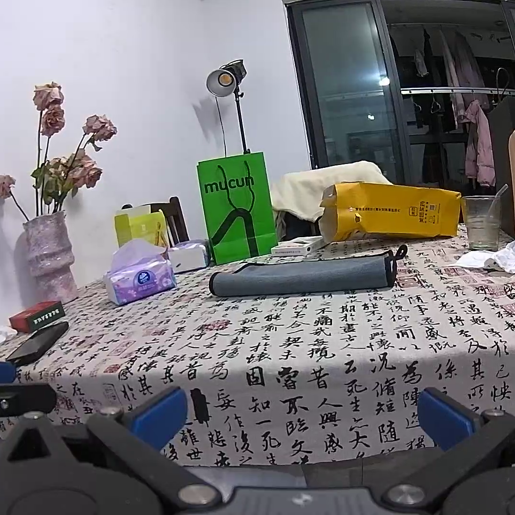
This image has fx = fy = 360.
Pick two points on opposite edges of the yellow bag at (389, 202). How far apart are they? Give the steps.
True span ≈ 11.3 cm
Edge pixels: (388, 184), (391, 235)
Span in the image = √((391 − 388)² + (235 − 184)²) = 51 px
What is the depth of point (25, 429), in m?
0.064
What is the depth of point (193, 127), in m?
1.816
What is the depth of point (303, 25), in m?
1.929
